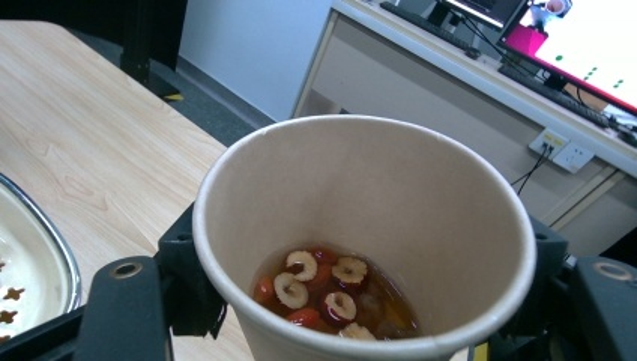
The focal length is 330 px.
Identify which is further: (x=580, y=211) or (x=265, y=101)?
(x=265, y=101)

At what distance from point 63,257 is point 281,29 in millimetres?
1469

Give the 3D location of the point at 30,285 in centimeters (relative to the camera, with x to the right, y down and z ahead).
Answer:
(-13.7, 5.0, 15.5)

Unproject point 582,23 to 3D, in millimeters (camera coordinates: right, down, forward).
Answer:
(1011, -600, 1240)

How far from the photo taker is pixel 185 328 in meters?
0.075

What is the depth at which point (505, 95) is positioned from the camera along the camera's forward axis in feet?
3.682

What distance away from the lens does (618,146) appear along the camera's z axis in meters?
1.061

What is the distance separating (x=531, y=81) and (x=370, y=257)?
4.880 ft

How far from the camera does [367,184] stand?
0.382 feet

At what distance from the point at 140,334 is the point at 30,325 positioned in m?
0.143

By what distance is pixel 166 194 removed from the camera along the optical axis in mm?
364

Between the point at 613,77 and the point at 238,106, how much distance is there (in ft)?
5.288

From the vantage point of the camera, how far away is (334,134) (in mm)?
104

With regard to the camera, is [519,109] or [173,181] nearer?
[173,181]

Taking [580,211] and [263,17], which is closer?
[580,211]

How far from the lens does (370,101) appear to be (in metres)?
1.398

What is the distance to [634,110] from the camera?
1.257 meters

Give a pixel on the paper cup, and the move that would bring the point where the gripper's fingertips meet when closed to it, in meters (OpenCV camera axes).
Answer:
[376, 187], offset (0.012, -0.004, 0.003)
